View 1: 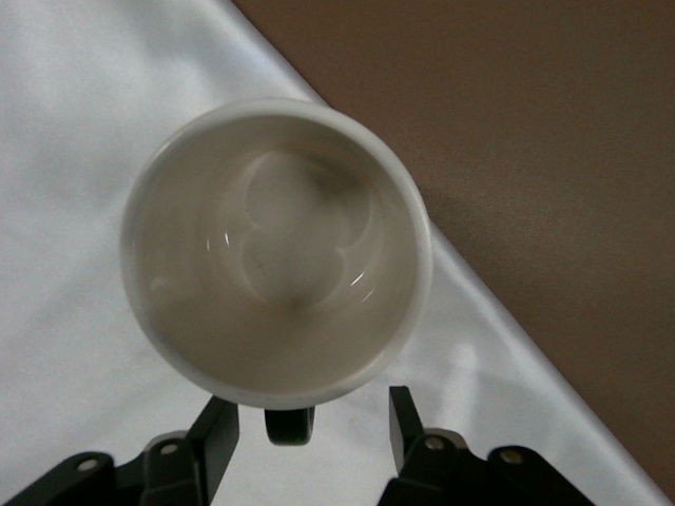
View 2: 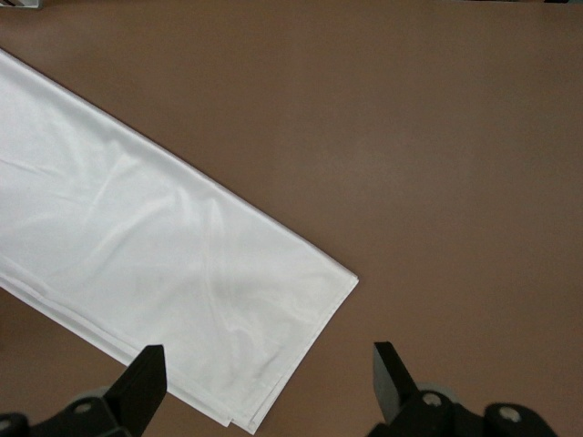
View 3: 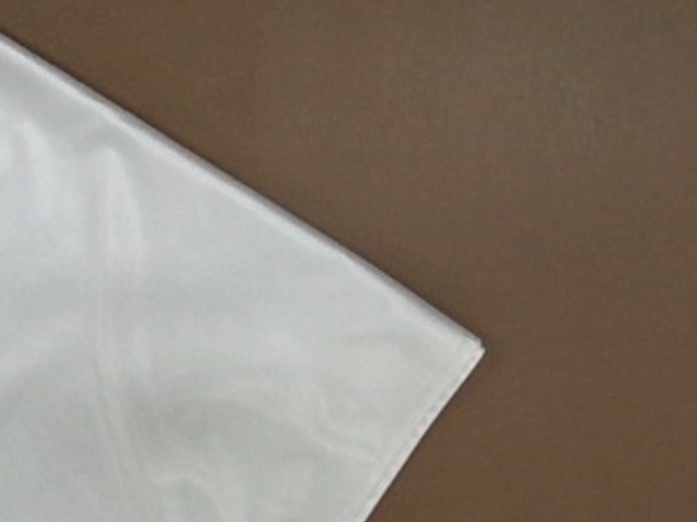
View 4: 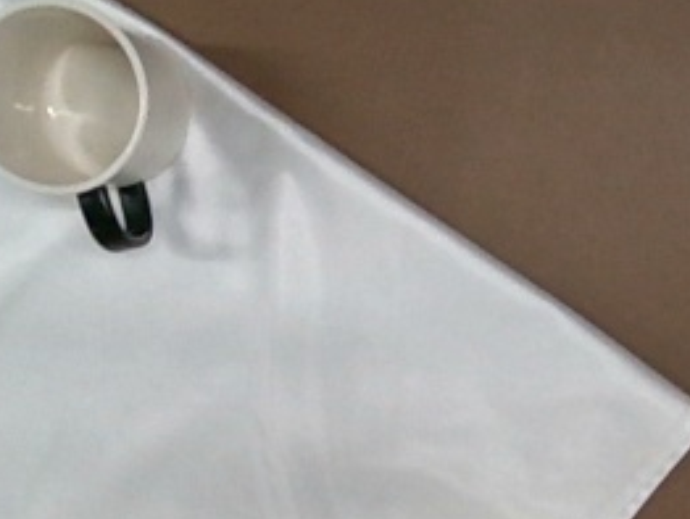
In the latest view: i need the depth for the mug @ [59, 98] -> 62.0 cm
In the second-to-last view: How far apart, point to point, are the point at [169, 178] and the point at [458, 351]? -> 22.2 cm
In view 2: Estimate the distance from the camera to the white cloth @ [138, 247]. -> 60.5 cm
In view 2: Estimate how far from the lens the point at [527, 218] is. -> 58.6 cm
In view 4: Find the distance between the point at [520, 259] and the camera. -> 58.2 cm
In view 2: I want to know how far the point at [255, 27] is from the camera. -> 58.3 cm
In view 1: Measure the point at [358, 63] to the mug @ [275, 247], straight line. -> 9.6 cm
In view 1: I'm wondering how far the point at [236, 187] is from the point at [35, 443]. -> 17.6 cm
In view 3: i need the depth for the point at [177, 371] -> 60.6 cm
